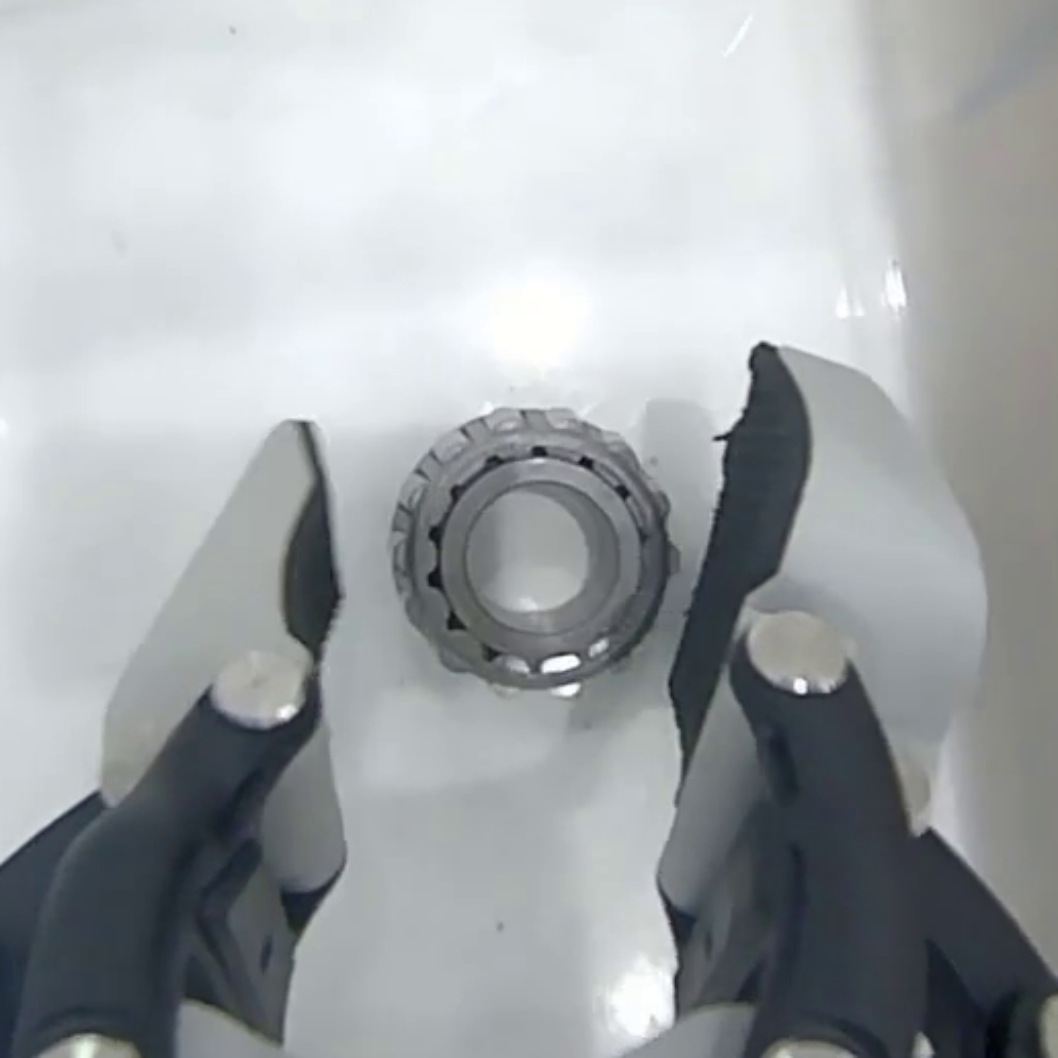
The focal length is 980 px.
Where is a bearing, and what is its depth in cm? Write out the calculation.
Location: (538, 585)
Opposite edges: (398, 504), (663, 592)
Apparent size = sqrt((663 - 398)^2 + (592 - 504)^2) = 279 px
Actual size: about 3.5 cm
Depth = focal length * actual size / apparent size = 980 * 3.5 / 279 = 12.3 cm
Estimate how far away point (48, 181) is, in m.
0.137
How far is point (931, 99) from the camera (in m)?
0.130
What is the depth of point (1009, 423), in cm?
12.3
